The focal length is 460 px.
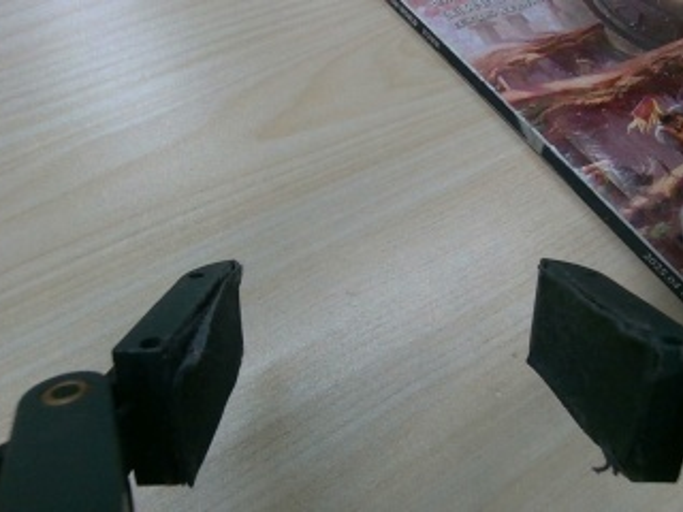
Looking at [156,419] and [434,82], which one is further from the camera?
[434,82]

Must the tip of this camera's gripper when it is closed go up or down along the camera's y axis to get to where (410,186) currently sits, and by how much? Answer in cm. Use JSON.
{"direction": "up", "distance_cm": 3.1}

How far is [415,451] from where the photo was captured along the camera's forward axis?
0.12 metres

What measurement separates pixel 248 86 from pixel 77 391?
14.8 centimetres

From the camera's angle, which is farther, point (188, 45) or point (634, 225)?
point (188, 45)

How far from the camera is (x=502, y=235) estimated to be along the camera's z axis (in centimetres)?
14.9

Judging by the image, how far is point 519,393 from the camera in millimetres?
124

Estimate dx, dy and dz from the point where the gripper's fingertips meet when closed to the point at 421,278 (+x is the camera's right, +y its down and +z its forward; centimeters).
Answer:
(1.2, -0.1, 2.8)

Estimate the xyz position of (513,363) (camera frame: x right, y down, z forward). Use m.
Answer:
(0.048, 0.030, 0.128)

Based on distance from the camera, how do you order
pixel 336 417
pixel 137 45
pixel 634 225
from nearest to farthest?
pixel 336 417 < pixel 634 225 < pixel 137 45

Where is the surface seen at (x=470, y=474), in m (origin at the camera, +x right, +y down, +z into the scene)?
(0.032, 0.054, 0.114)

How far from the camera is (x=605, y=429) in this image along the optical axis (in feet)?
0.24

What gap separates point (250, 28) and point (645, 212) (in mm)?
172

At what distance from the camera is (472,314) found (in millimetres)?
136

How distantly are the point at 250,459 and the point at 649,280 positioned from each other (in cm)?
12.8

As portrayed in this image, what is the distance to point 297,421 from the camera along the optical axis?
0.12 m

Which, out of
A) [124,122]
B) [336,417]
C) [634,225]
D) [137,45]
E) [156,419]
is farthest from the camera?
[137,45]

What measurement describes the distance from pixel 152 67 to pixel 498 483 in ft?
0.63

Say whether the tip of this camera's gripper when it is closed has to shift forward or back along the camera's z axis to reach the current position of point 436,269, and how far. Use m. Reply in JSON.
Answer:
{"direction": "forward", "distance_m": 0.029}

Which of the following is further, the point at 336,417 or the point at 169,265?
the point at 169,265

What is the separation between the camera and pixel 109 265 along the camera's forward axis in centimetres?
14.3

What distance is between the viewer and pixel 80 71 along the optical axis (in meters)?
0.19

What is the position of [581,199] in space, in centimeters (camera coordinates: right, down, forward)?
(8.2, -1.9, 15.6)

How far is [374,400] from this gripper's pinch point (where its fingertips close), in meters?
0.03

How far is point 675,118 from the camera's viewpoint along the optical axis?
16.7cm

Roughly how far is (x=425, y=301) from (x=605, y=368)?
0.217ft

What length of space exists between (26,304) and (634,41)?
24.4cm
